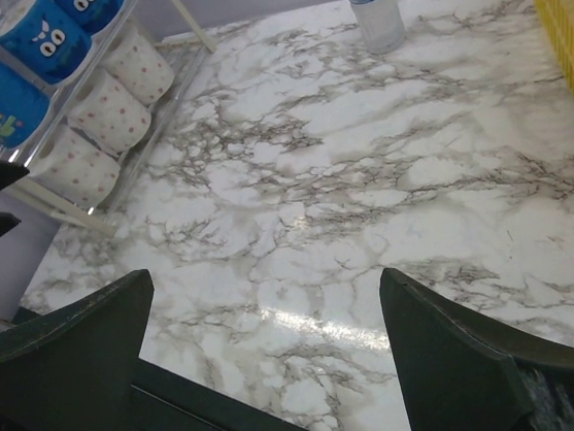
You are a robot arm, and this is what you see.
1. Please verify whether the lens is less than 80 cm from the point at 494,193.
yes
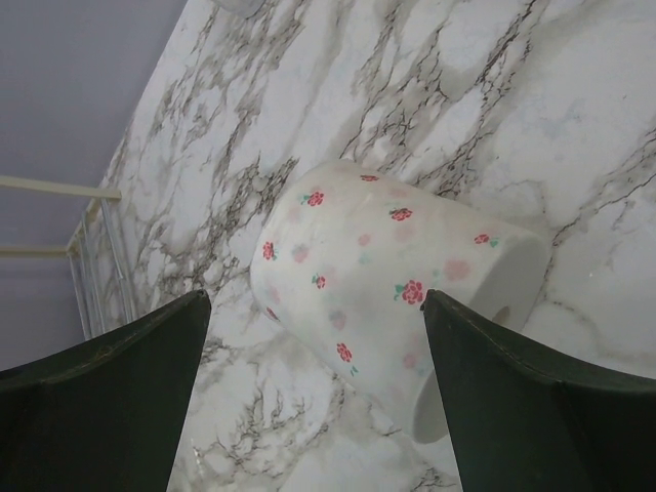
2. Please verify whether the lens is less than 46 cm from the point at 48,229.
no
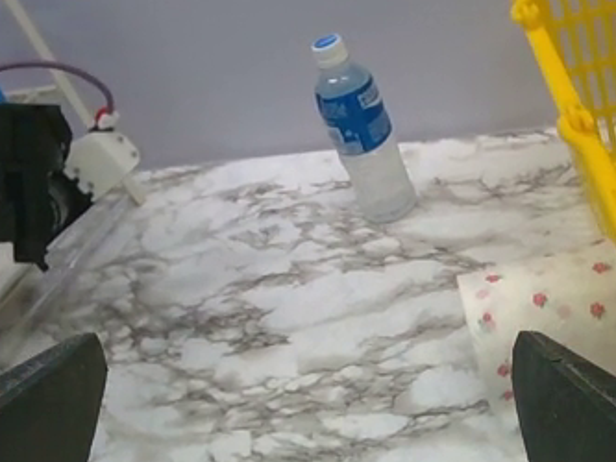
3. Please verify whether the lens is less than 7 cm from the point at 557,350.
no
